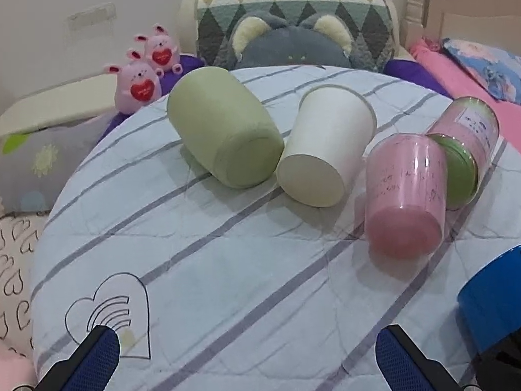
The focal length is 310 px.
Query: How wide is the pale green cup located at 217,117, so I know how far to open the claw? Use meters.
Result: 0.070 meters
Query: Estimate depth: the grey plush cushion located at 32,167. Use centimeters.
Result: 84.2 centimeters
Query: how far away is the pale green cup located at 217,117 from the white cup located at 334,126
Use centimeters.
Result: 8.8 centimeters
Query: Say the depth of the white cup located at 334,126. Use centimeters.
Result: 21.1 centimeters
